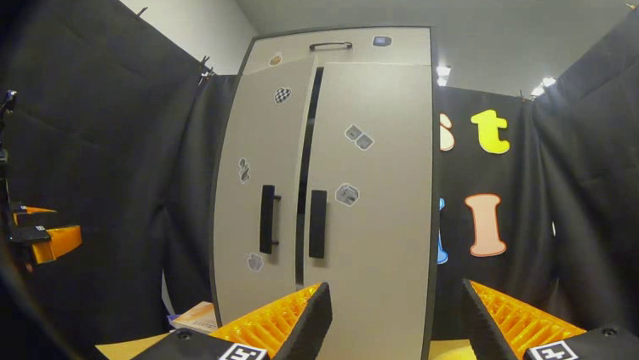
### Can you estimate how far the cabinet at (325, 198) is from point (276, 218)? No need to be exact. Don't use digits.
Thirteen centimetres.

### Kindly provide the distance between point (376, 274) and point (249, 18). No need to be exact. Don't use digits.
Three hundred forty-four centimetres.

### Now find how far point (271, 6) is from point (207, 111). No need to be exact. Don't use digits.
One hundred ninety-three centimetres.

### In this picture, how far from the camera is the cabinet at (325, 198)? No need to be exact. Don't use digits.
Fifty-six centimetres.

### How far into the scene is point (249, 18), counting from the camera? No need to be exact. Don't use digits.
Two hundred seventy-two centimetres.

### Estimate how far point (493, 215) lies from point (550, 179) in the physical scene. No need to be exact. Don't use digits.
Thirty-five centimetres.

